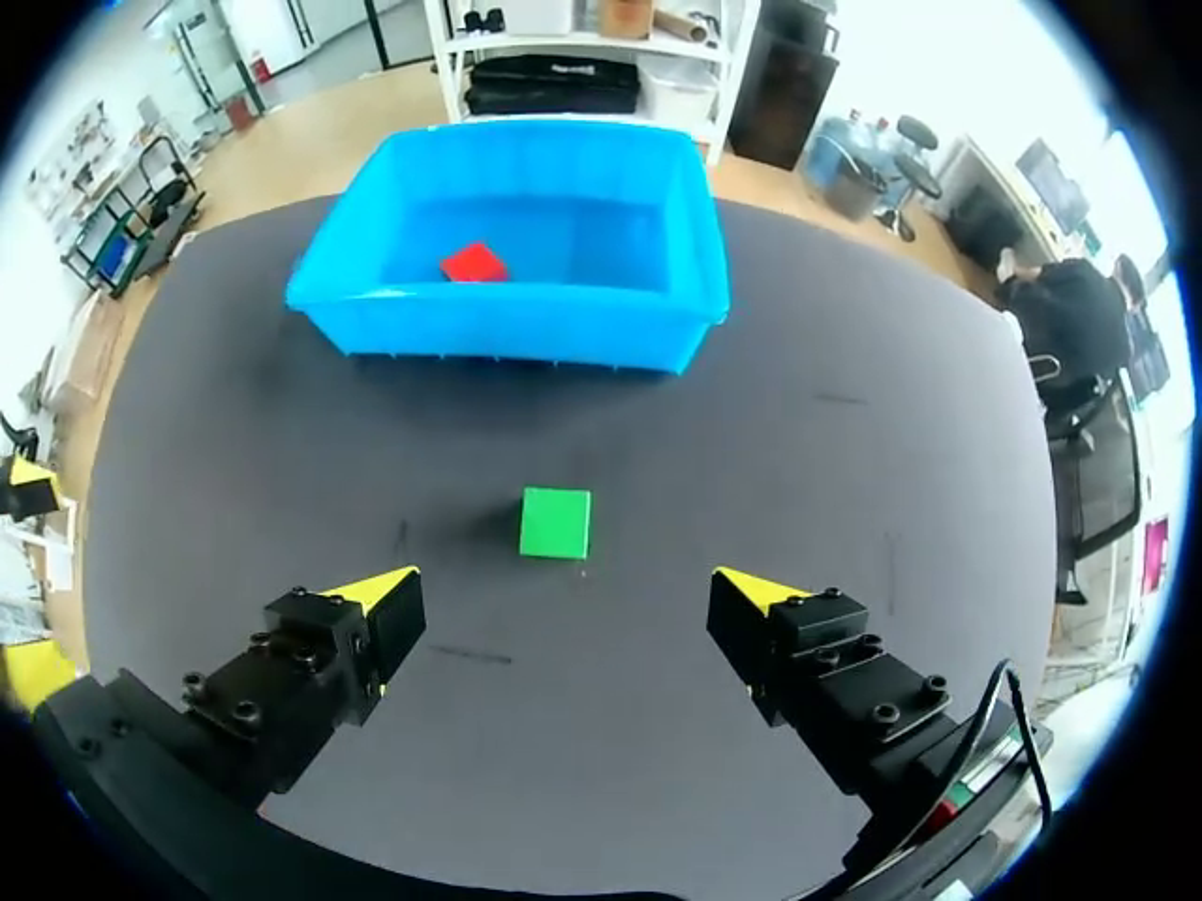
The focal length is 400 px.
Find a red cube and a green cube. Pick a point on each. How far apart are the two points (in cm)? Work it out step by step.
Red cube: at (472, 261), depth ≈ 21.3 cm
Green cube: at (554, 522), depth ≈ 17.2 cm
Difference across the image ≈ 15.1 cm
Depth difference = 21.3 - 17.2 = 4.1 cm
Straight-line distance = √(difference across the image² + depth difference²) = √(15.1² + 4.1²) = 15.6 cm
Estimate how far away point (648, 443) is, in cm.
21.4
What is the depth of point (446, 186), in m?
0.254
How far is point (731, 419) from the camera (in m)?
0.219
